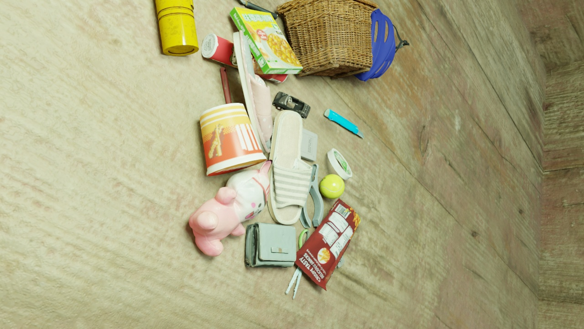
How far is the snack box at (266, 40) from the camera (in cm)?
97.2
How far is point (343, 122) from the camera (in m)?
1.210
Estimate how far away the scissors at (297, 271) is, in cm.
102.5
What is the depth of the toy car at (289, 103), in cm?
103.1
